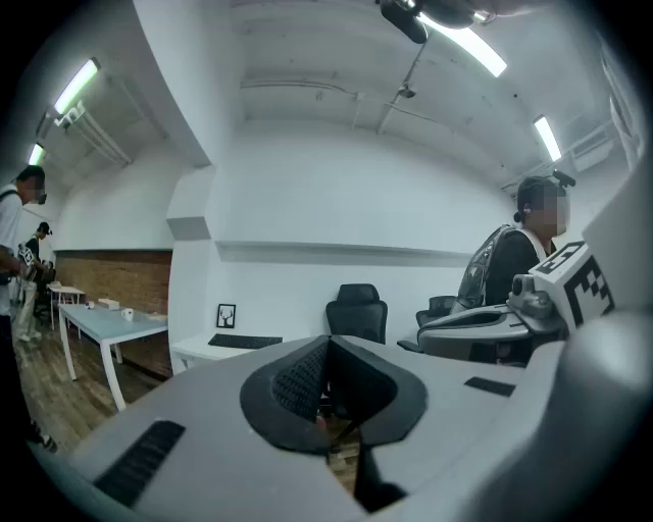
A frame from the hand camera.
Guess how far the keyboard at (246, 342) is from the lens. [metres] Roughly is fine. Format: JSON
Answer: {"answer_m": 0.8}
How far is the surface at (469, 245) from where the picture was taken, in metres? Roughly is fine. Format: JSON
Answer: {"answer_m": 1.5}
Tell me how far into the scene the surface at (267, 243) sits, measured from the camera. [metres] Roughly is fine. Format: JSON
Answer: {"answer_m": 1.2}
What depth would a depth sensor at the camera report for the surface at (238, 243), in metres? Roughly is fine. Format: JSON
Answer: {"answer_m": 1.2}
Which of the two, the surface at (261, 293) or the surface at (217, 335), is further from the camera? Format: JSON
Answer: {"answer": "surface at (261, 293)"}
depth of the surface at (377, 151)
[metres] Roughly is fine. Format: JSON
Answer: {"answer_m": 1.6}
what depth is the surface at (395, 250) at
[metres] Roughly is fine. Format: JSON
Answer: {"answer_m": 1.4}
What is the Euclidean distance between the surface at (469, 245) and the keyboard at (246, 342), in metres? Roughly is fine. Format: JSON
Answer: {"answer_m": 2.5}
